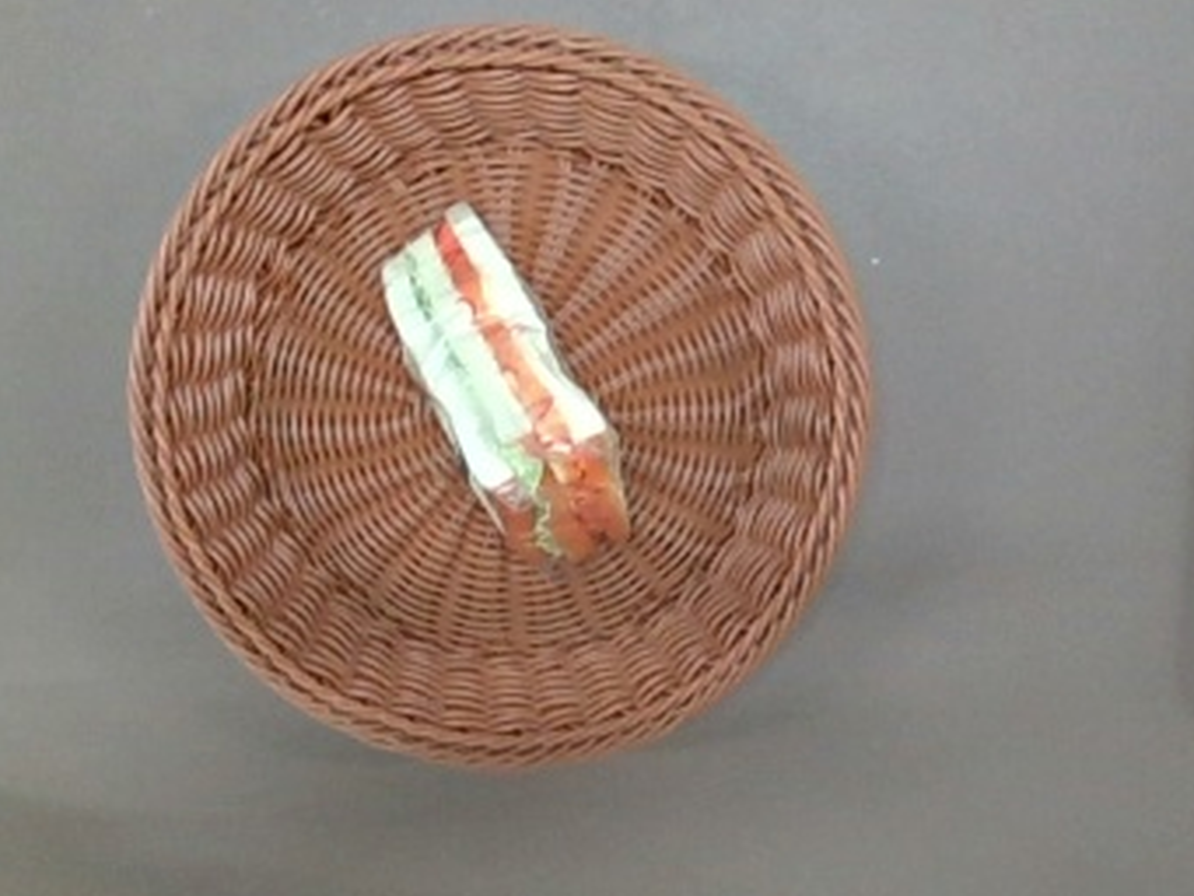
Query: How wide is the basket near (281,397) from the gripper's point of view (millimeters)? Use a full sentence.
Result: In reality, the basket near (281,397) is 290 mm wide.
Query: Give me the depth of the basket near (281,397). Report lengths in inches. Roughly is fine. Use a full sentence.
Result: From where the picture was taken, the basket near (281,397) is about 23 in away.
